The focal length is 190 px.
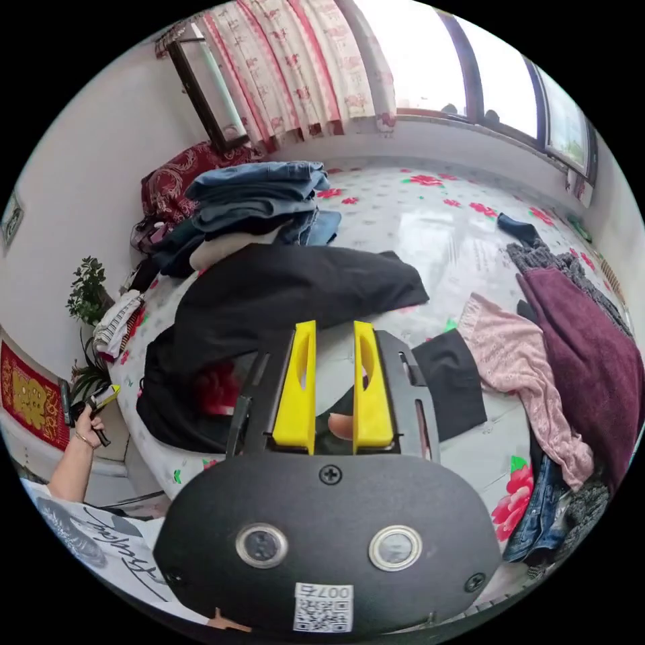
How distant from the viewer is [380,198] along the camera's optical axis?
683 mm

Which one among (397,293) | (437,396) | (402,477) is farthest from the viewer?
(397,293)

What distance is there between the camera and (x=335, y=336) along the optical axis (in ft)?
1.286

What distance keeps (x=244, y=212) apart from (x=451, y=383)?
0.546m

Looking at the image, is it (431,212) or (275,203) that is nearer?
(275,203)

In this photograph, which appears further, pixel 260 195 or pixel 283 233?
pixel 283 233

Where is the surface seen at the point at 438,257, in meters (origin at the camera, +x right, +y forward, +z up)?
(0.319, 0.448, 0.197)

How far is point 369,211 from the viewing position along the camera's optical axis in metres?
0.634

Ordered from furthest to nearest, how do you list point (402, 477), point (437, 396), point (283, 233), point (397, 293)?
point (283, 233) > point (397, 293) > point (437, 396) > point (402, 477)

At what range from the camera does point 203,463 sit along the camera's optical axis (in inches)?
11.61

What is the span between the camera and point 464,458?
218 mm

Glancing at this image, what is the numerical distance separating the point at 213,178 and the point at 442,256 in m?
0.623

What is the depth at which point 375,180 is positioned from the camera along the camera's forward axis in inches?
31.97

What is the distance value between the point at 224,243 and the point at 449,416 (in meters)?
0.652

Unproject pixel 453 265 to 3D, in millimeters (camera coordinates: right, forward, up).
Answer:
(352, 425, 172)

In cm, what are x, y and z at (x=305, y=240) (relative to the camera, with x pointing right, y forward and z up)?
(-5.4, 51.1, 25.6)

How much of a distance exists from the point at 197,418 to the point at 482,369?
0.595 m

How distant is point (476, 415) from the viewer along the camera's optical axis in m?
0.246

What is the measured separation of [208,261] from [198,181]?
25.7 centimetres

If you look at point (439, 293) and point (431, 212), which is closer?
point (439, 293)

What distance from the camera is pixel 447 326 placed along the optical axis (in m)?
0.347

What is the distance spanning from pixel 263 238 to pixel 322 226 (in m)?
0.199

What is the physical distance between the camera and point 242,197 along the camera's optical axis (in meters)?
0.358
